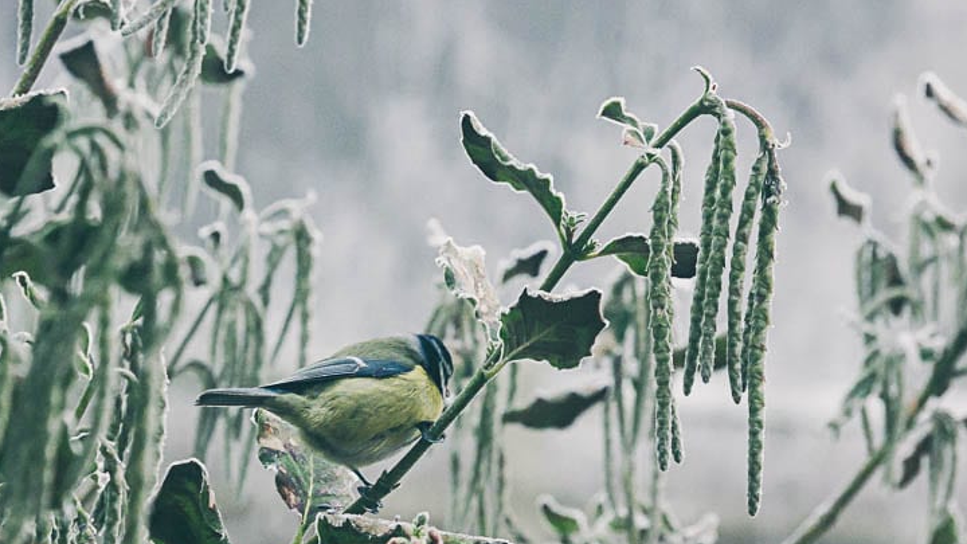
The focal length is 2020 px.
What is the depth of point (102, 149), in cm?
70.2
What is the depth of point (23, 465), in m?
0.68
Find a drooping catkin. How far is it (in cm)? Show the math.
Location: (762, 325)
Edge pixels: (751, 513), (772, 151)
Size in pixels = √((772 − 751)² + (513 − 151)²) = 363 px
Real size ≈ 15.4 cm
Depth = focal length × real size / size in pixels = 2020 × 15.4 / 363 = 85.7 cm
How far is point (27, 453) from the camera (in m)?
0.68
